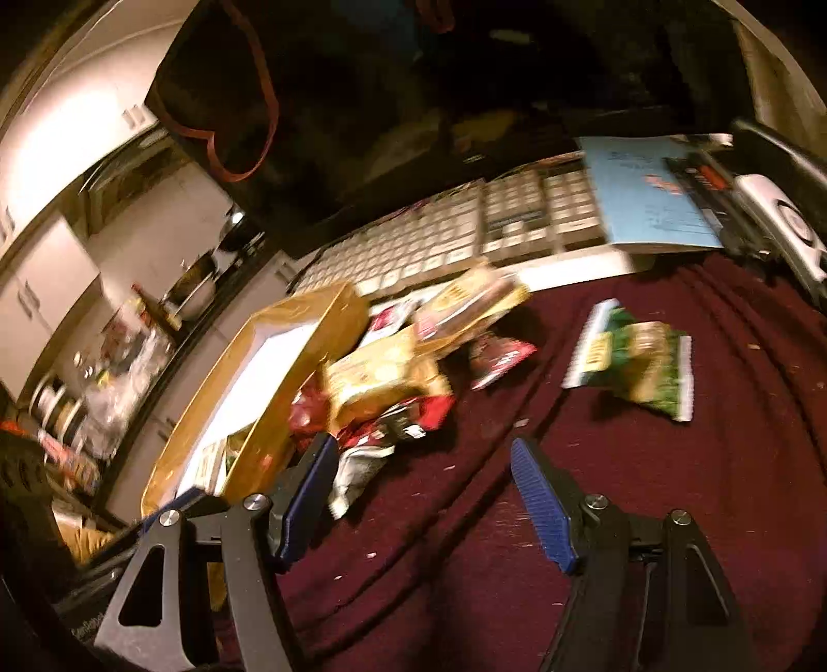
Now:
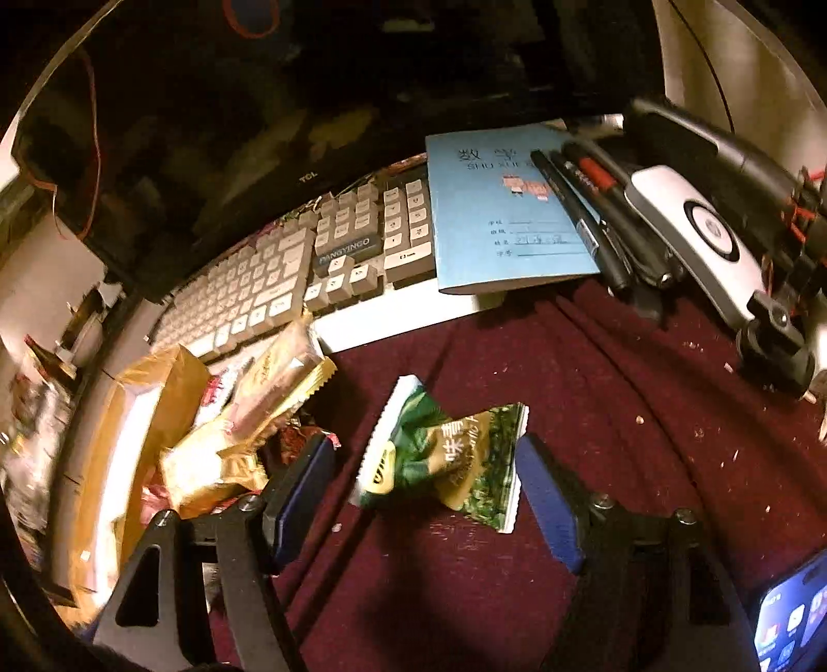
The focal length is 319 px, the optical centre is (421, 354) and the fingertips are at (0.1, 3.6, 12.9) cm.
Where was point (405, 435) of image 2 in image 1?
[616, 328]
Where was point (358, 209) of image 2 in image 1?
[526, 188]
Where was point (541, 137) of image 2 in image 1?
[670, 147]
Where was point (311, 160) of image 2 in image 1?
[458, 151]
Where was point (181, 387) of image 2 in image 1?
[344, 316]
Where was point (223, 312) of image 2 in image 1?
[389, 261]
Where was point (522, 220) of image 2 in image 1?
[664, 206]
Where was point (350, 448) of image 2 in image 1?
[538, 359]
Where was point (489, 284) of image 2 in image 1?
[648, 245]
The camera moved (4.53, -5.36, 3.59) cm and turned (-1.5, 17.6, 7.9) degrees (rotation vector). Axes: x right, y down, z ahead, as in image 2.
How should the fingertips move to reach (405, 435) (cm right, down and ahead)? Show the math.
Match in image 1: (616, 328)
Lens distortion: too large to triangulate
Depth ≈ 10.7 cm
Right of the camera = (x − centre x) × depth ÷ focal length = (405 − 421) × 10.7 ÷ 319 = -0.5 cm
Down from the camera = (y − centre y) × depth ÷ focal length = (435 − 354) × 10.7 ÷ 319 = 2.7 cm
From the fingertips = (right, down, depth) − fingertips = (-0.5, 2.7, 10.7) − (0.1, 3.6, 12.9) = (-0.6, -0.9, -2.2) cm
Between the fingers? maybe
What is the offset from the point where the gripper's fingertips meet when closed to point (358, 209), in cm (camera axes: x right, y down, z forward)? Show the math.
Match in image 1: (526, 188)
Lens distortion: too large to triangulate
Depth ≈ 23.7 cm
Right of the camera ≈ -5.1 cm
Down from the camera ≈ -11.8 cm
From the fingertips = (right, down, depth) − fingertips = (-5.1, -11.8, 23.7) − (0.1, 3.6, 12.9) = (-5.2, -15.4, 10.8) cm
Between the fingers? no
